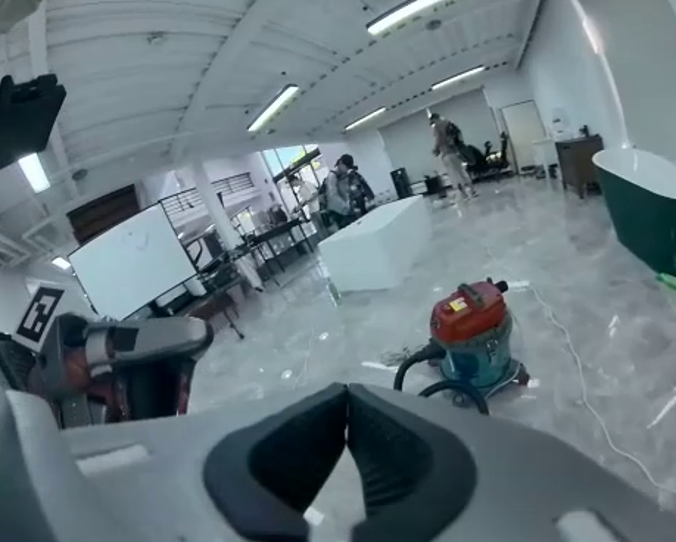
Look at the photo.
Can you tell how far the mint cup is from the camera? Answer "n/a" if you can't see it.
n/a
Please compare the red-topped canister and the spot at pixel <379, 284> and say which is nearer to the camera. Answer "n/a" if you can't see it.
The red-topped canister
camera-to-spot at pixel <159, 284> minus camera-to-spot at pixel <445, 324>?
Around 4 feet
